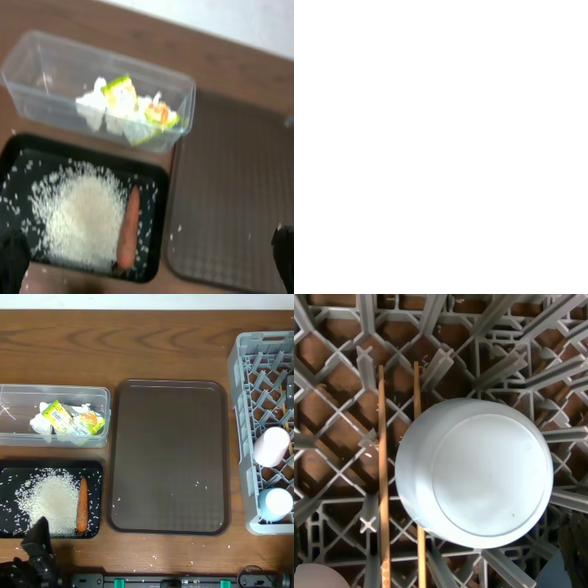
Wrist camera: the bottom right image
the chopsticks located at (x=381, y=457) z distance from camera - 9.2 inches
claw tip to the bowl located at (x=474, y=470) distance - 3.4 inches
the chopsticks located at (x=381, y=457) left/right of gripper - left
